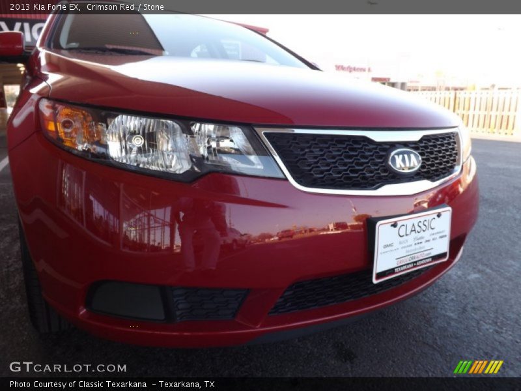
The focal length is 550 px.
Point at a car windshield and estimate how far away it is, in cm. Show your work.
Position in the image: (168, 38)
Edge pixels: (56, 28), (307, 66)
Size in pixels = √((307 − 56)² + (66 − 28)²) = 254 px
Actual size ≈ 112.3 cm
Distance = focal length × actual size ÷ size in pixels = 550 × 112.3 ÷ 254 = 243.2 cm
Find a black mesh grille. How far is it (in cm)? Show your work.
Position in the image: (359, 159)
Edge pixels: (280, 158), (457, 160)
Size in pixels = √((457 − 280)² + (160 − 158)²) = 177 px
Actual size ≈ 49.2 cm
Distance = focal length × actual size ÷ size in pixels = 550 × 49.2 ÷ 177 = 152.9 cm
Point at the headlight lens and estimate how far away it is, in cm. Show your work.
Position in the image: (156, 142)
Edge pixels: (43, 124), (275, 163)
Size in pixels = √((275 − 43)² + (163 − 124)²) = 235 px
Actual size ≈ 62.0 cm
Distance = focal length × actual size ÷ size in pixels = 550 × 62.0 ÷ 235 = 145.1 cm
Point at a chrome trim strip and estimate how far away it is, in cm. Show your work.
Position in the image: (376, 137)
Edge pixels: (268, 149), (462, 165)
Size in pixels = √((462 − 268)² + (165 − 149)²) = 195 px
Actual size ≈ 56.1 cm
Distance = focal length × actual size ÷ size in pixels = 550 × 56.1 ÷ 195 = 158.2 cm
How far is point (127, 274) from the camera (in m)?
1.40
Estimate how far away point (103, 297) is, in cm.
145.9
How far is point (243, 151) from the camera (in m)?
1.45
